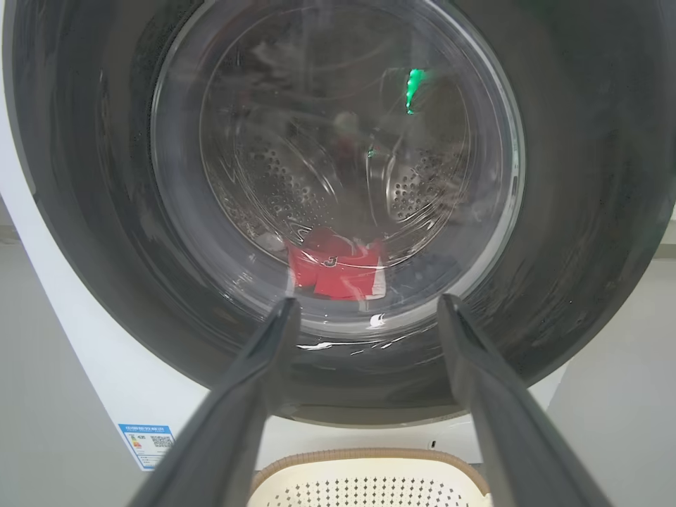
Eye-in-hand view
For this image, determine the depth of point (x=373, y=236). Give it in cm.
39.7 cm.
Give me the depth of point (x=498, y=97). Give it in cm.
That's 27.4 cm.
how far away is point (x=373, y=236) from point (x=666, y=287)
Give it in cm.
~119.5 cm
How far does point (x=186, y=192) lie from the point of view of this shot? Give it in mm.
I'd say 341 mm.
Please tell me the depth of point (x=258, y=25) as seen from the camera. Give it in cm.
It's about 28.0 cm away.
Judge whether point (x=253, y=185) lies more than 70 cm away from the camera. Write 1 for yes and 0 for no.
0
